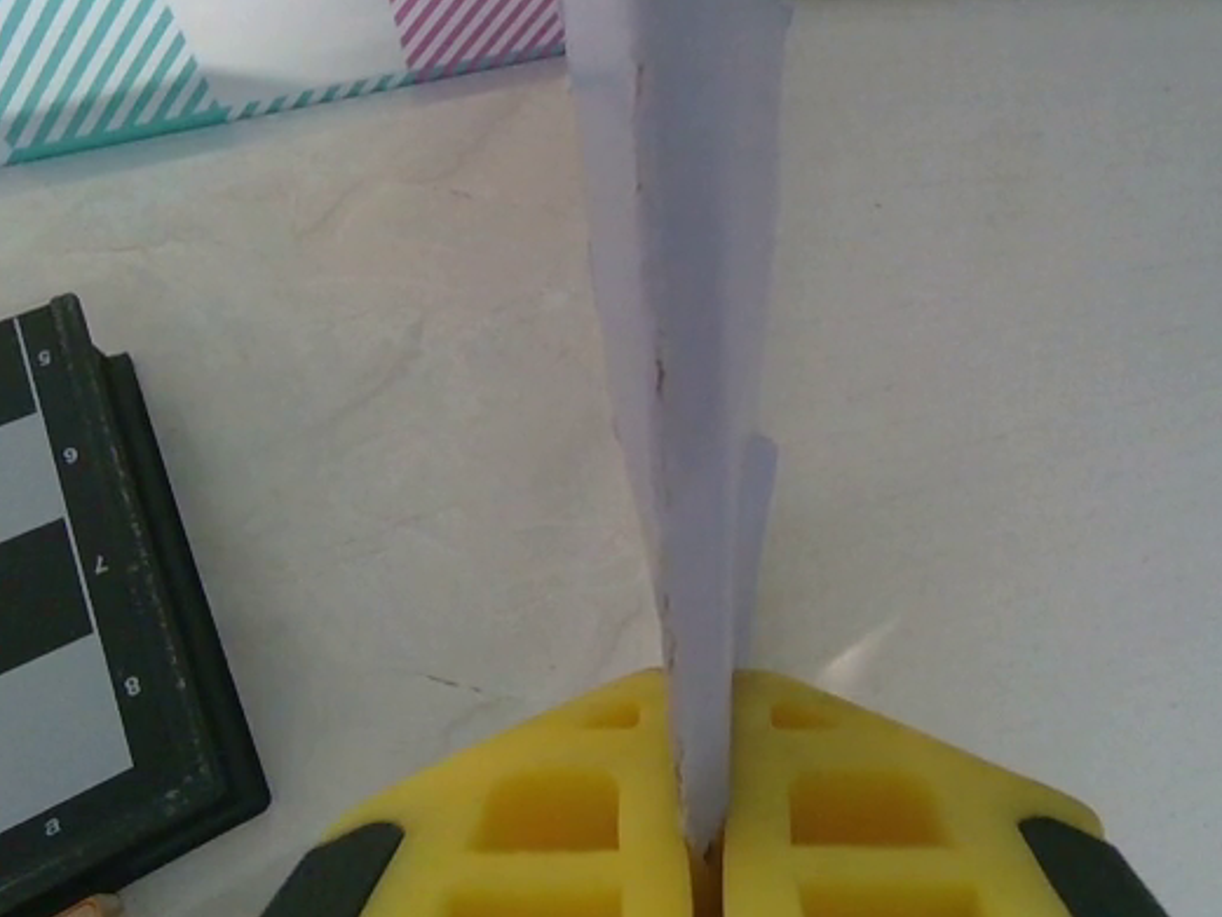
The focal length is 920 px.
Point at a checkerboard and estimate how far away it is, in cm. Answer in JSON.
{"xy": [59, 608], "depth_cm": 26.1}
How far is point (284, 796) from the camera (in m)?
0.279
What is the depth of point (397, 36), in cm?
42.8
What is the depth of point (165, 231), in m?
0.378
